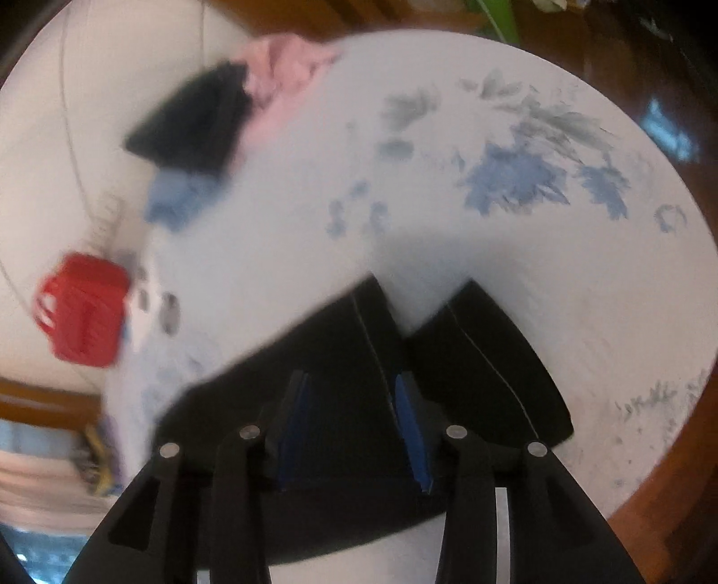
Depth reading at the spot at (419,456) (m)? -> 0.074
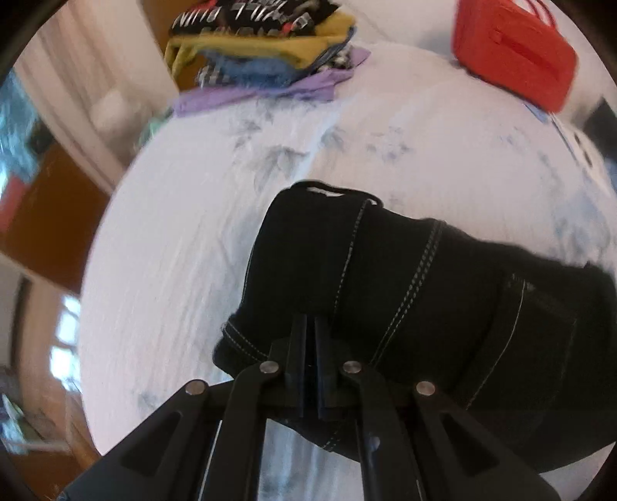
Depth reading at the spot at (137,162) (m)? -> 0.258
